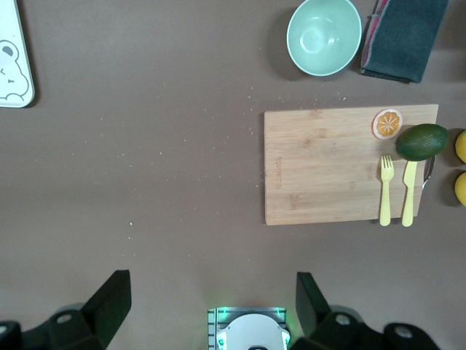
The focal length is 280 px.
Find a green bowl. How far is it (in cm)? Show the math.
Location: (324, 33)
Edge pixels: (287, 37), (360, 37)
Apparent span = 360 - 287 = 73 px
Physical span ≈ 11.6 cm
Distance = focal length * physical span / apparent span = 280 * 11.6 / 73 = 44.5 cm
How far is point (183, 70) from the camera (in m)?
0.51
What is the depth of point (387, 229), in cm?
62.6
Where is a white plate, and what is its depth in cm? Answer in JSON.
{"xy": [17, 87], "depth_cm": 50.5}
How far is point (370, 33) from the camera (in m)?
0.48
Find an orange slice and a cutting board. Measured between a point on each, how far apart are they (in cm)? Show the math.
Orange slice: at (387, 123), depth ≈ 52.8 cm
Cutting board: at (324, 152), depth ≈ 54.8 cm
Difference in the image plane ≈ 12.6 cm
Depth difference = 54.8 - 52.8 = 2.0 cm
Straight-line distance = sqrt(difference in the image plane^2 + depth difference^2) = sqrt(12.6^2 + 2.0^2) = 12.8 cm
